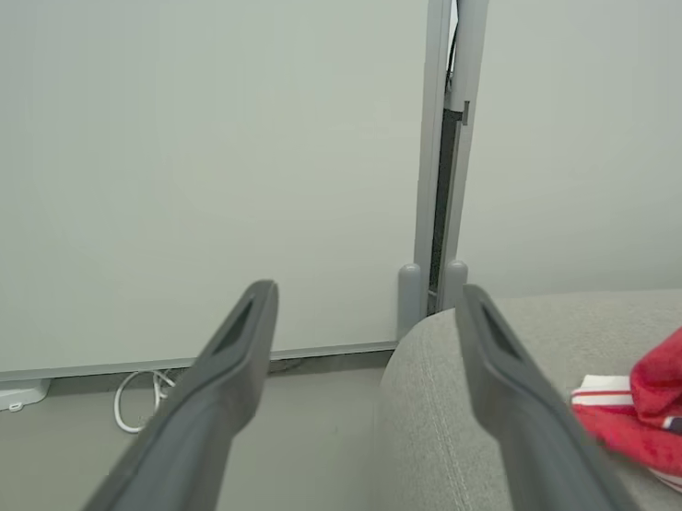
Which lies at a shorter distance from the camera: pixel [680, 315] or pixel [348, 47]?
pixel [680, 315]
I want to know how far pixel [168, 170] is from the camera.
64.0 centimetres
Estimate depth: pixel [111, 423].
76.8 centimetres
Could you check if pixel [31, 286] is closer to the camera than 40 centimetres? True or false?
false
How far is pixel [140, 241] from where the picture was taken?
68.7 centimetres
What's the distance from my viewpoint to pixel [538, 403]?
7.0 centimetres
